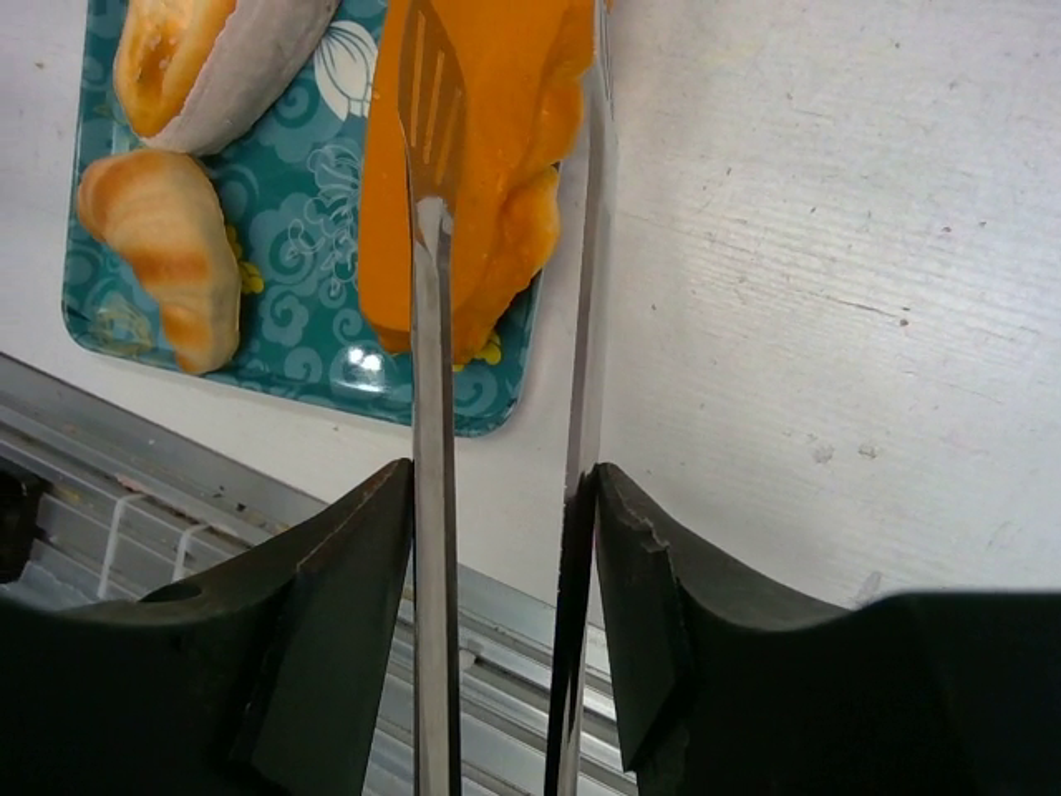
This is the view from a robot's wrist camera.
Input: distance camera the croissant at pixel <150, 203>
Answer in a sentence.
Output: The croissant at pixel <150, 203> appears at a camera distance of 27.3 centimetres.
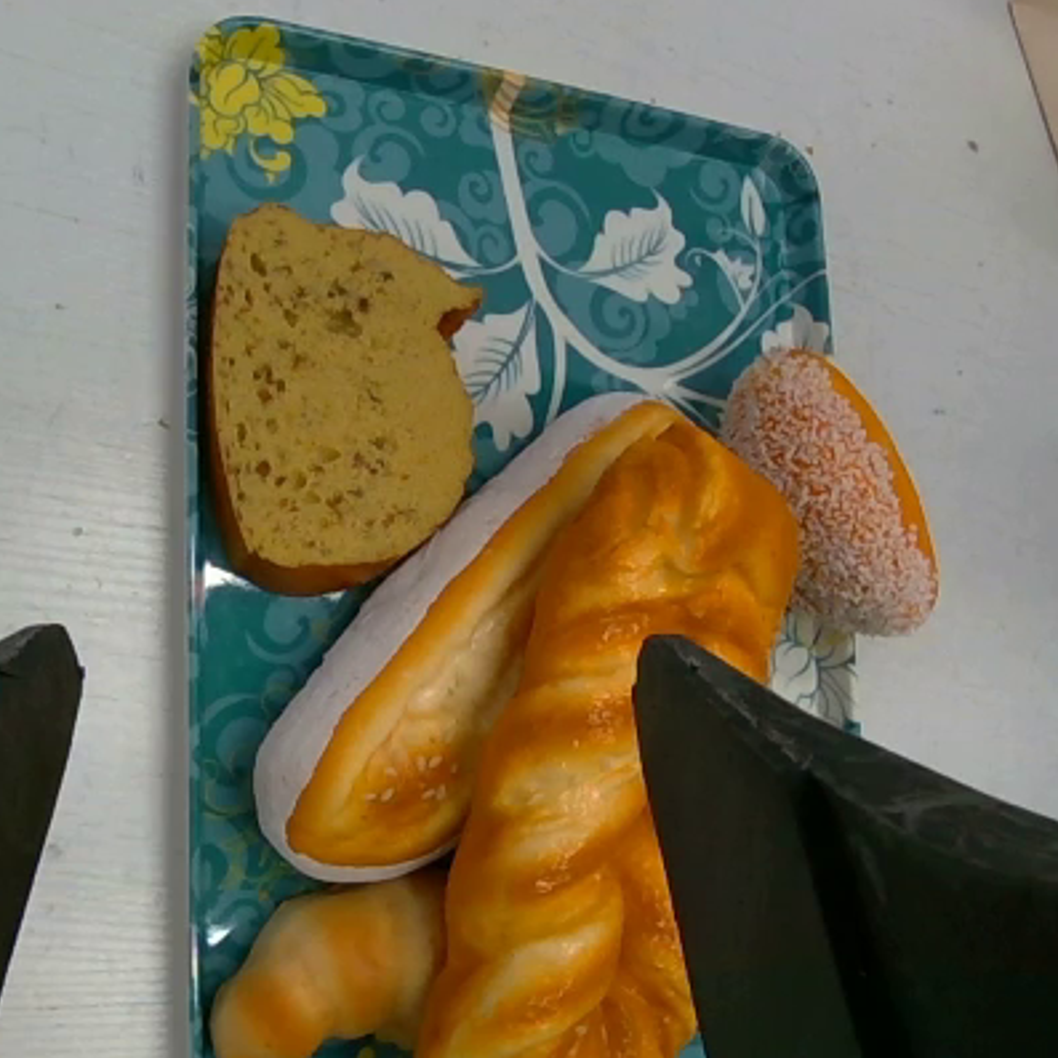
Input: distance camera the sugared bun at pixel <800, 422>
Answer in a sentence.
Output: The sugared bun at pixel <800, 422> appears at a camera distance of 36.9 centimetres.
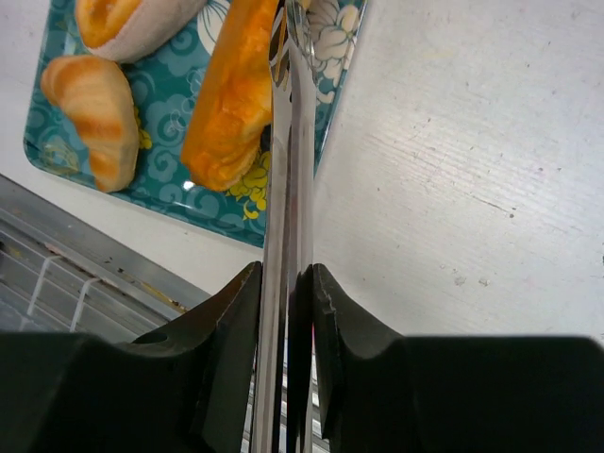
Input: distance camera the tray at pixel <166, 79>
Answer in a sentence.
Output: The tray at pixel <166, 79> appears at a camera distance of 30.1 centimetres.
